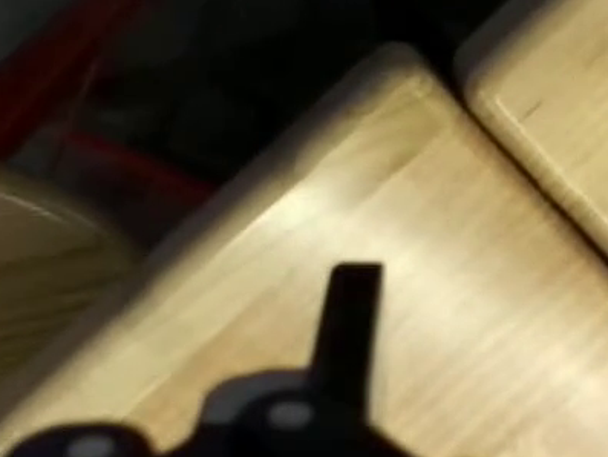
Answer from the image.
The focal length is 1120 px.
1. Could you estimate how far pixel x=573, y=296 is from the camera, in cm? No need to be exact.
29
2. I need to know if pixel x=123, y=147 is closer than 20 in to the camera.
nope
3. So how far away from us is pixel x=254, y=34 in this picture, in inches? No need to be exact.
50
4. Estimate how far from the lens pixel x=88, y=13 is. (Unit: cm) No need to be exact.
107
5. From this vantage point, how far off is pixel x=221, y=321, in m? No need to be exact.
0.30
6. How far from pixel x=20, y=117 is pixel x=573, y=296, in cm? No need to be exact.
60
